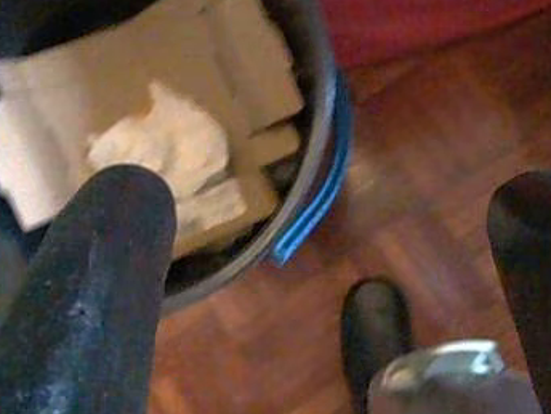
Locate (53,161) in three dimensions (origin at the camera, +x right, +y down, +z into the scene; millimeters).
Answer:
(-178, -37, 515)

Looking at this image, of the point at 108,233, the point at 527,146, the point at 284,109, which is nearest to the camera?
the point at 108,233

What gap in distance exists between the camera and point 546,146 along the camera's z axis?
2.123ft

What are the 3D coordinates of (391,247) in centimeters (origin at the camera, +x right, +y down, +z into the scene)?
(11.5, 4.1, 65.3)

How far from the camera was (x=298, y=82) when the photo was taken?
471 mm

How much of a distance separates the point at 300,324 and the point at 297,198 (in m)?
0.281

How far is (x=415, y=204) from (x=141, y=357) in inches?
23.49

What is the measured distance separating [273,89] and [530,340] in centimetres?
40.9

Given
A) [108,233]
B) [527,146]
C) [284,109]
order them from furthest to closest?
[527,146]
[284,109]
[108,233]

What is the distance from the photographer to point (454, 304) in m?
0.647

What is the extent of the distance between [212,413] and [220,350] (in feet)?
0.202

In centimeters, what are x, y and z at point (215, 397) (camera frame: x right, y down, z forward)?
(-6.1, 18.9, 65.7)

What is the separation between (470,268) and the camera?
25.45 inches

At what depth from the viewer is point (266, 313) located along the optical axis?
65.7 centimetres

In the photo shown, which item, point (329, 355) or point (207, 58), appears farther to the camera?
point (329, 355)

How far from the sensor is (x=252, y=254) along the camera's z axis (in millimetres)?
399

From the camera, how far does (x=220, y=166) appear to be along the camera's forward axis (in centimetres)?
51.9

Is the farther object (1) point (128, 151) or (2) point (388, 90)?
(2) point (388, 90)

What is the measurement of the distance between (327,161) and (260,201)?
0.059 m

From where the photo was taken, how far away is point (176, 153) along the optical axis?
539 mm

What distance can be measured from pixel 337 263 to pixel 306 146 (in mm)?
220

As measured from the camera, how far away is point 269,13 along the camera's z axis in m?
0.472
